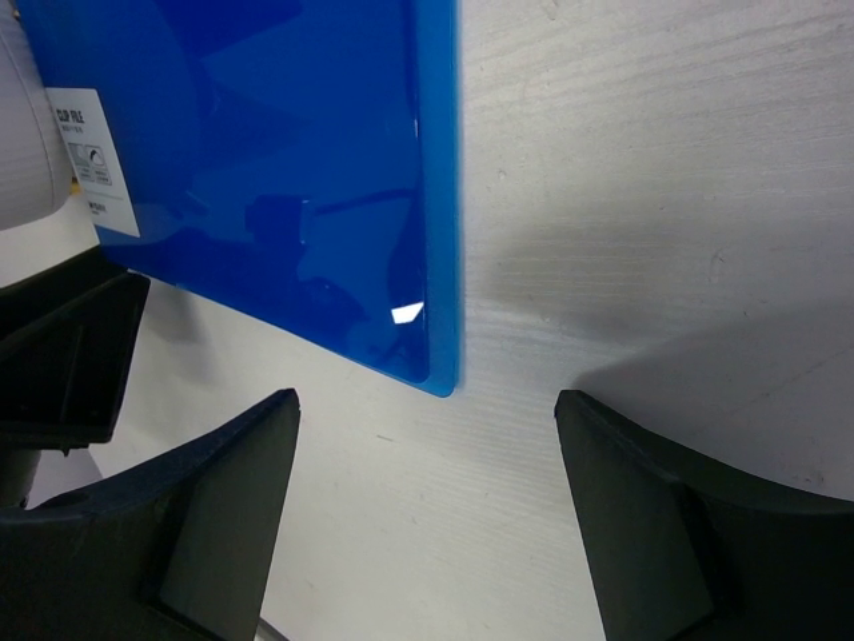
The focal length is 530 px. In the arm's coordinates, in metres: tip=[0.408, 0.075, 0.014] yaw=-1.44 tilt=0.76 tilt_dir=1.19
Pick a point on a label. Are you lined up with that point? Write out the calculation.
Label: pixel (78, 112)
Going straight down, the gripper lands at: (481, 366)
Gap right in the image ≈ -0.233 m
Gap up in the image ≈ 0.063 m
Image right, in the arm's axes = (cos(yaw), sin(yaw)) = (cos(-1.44), sin(-1.44)) = (0.130, -0.991)
Image up, in the arm's axes = (-sin(yaw), cos(yaw)) = (0.991, 0.130)
Move = gap right × image right + gap up × image up = -0.233 × (0.130, -0.991) + 0.063 × (0.991, 0.130) = (0.032, 0.239) m
Goal = tip + move = (0.408, 0.075) + (0.032, 0.239) = (0.440, 0.314) m
Distance to move = √(0.032² + 0.239²) = 0.241 m
Lined up (within 0.02 m)? 0.241 ≥ 0.02, so no
